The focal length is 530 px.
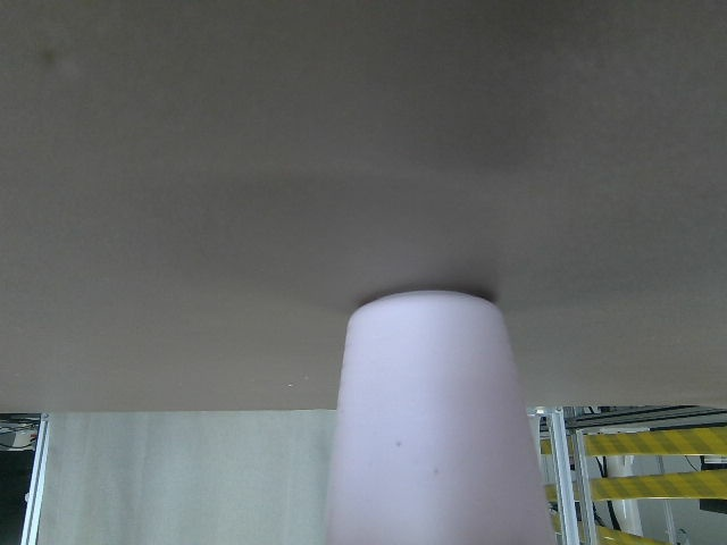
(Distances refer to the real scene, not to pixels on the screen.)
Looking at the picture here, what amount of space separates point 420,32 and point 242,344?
0.211m

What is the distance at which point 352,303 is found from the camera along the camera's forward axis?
7.62 inches

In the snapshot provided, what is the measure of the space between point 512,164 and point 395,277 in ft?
0.232

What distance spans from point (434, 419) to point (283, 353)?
0.146 m

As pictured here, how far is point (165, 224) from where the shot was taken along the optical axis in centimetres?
12.3

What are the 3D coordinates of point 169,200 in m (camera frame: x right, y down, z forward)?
(-0.041, -0.016, 0.112)

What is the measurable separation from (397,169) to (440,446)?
85 millimetres

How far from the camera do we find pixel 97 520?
1070 millimetres

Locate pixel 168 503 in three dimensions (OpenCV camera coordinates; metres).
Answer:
(-0.406, 0.475, 1.098)

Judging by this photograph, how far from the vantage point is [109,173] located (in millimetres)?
101

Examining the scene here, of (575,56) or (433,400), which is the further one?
(433,400)

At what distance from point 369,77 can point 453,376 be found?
0.105 metres

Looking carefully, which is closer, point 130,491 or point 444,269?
point 444,269

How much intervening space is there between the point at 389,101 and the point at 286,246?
64 millimetres

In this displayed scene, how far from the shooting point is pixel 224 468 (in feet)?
3.737

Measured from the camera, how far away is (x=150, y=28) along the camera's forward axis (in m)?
0.067

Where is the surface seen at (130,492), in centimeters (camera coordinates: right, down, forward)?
(-48.2, 44.7, 108.6)

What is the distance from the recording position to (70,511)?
3.538ft

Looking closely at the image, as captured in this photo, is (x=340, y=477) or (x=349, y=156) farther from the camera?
(x=340, y=477)

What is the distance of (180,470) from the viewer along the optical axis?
44.06 inches

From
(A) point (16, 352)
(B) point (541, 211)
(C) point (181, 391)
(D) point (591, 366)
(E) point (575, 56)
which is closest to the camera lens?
(E) point (575, 56)

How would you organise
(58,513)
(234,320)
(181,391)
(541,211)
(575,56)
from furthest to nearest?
1. (58,513)
2. (181,391)
3. (234,320)
4. (541,211)
5. (575,56)

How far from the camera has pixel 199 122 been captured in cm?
8.6
